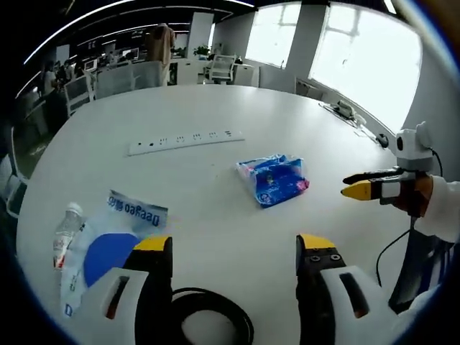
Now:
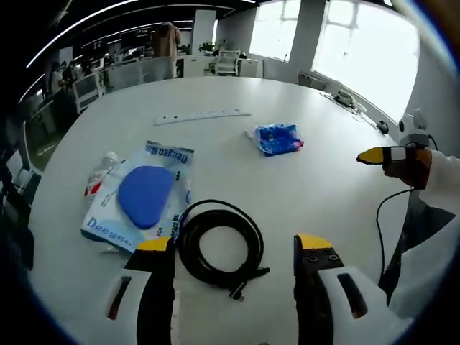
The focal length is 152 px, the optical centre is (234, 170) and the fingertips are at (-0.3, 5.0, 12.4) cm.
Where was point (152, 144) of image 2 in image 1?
[117, 196]
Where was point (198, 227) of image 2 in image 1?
[179, 312]
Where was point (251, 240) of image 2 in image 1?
[240, 328]
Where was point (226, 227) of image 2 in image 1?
[212, 312]
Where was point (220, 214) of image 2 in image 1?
[203, 297]
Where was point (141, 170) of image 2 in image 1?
[105, 239]
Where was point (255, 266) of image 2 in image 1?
out of view
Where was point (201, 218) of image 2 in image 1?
[182, 300]
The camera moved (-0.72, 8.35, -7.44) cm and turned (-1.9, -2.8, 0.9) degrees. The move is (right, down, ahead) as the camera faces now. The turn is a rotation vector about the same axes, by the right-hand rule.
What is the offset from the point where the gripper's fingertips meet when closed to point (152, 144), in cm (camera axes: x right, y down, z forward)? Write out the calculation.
Same point in image 1: (117, 196)
Lens distortion: too large to triangulate
Estimated depth ≈ 25.6 cm
Right of the camera ≈ -15.5 cm
Down from the camera ≈ -4.9 cm
Offset = (right, down, depth) − fingertips = (-15.5, -4.9, 25.6) − (-0.3, 5.0, 12.4) = (-15.2, -9.9, 13.2) cm
Between the fingers? no
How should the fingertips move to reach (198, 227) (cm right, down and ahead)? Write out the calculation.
Same point in image 1: (179, 312)
Lens distortion: too large to triangulate
Estimated depth ≈ 18.8 cm
Right of the camera ≈ -4.8 cm
Down from the camera ≈ 7.5 cm
Offset = (right, down, depth) − fingertips = (-4.8, 7.5, 18.8) − (-0.3, 5.0, 12.4) = (-4.5, 2.5, 6.4) cm
Between the fingers? no
